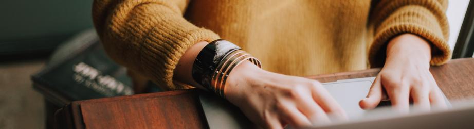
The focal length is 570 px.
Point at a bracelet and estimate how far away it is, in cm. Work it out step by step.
Location: (218, 64)
Edges: (195, 80), (241, 49)
Size in the image = √((241 - 195)² + (80 - 49)²) = 55 px
True size ≈ 7.0 cm
Depth = focal length · true size / size in the image = 570 · 7.0 / 55 = 72.5 cm
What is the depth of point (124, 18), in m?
0.814
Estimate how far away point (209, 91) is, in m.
0.717
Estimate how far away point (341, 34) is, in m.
1.017
